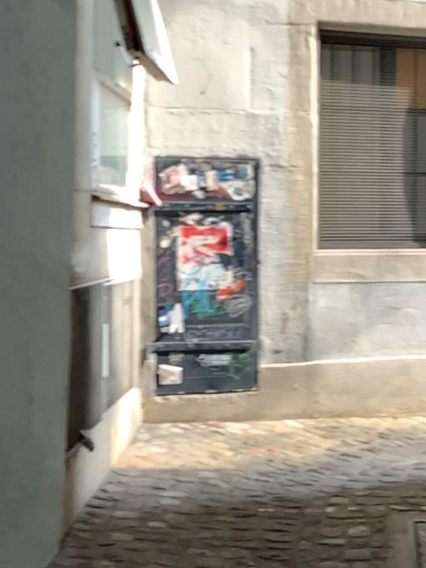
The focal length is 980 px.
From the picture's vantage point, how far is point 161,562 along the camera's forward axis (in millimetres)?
3488

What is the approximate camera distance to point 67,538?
3668 millimetres

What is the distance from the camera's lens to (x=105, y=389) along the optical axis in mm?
4354

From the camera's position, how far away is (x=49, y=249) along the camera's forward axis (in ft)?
11.1

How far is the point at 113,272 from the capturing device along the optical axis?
4602 millimetres

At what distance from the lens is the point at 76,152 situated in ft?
12.3

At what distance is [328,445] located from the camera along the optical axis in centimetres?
485

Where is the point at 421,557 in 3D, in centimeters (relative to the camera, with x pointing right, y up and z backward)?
(74, -96, -350)

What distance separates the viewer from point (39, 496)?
11.0 ft

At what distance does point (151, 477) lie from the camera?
4.36 metres

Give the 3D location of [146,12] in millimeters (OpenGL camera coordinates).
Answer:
(-304, 1247, -4481)
